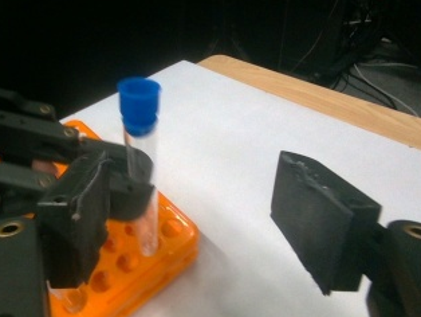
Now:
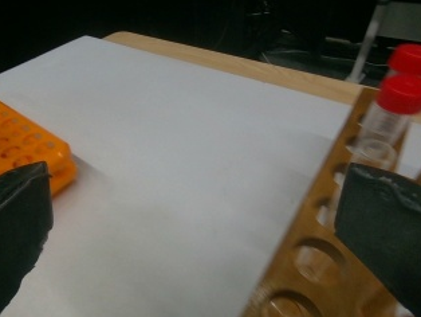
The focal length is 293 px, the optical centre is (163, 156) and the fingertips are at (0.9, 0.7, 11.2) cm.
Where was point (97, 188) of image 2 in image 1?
[214, 267]
